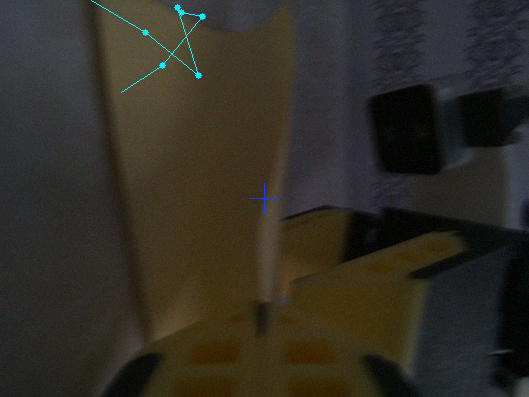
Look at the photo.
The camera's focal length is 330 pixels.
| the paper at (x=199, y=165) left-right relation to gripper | left |
